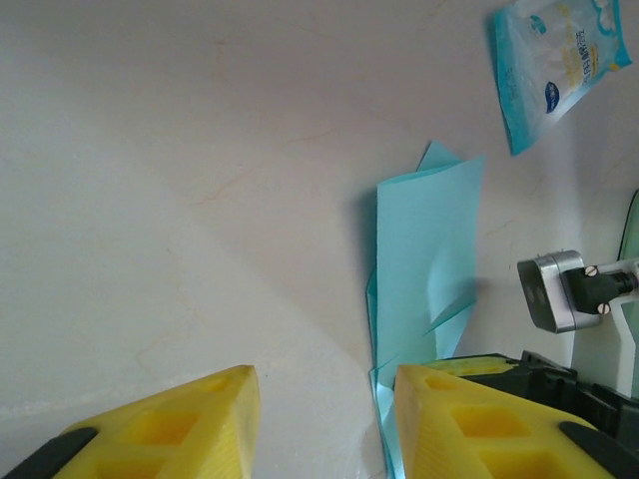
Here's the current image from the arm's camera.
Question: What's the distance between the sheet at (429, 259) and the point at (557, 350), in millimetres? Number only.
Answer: 231

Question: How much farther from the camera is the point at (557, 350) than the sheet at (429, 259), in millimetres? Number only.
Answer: 136

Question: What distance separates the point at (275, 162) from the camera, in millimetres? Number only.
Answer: 165

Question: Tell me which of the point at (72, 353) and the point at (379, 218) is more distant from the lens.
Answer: point at (379, 218)

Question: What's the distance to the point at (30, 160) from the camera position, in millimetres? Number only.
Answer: 116

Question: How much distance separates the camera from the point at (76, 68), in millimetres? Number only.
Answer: 119

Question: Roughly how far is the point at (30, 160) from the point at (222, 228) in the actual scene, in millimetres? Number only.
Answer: 64

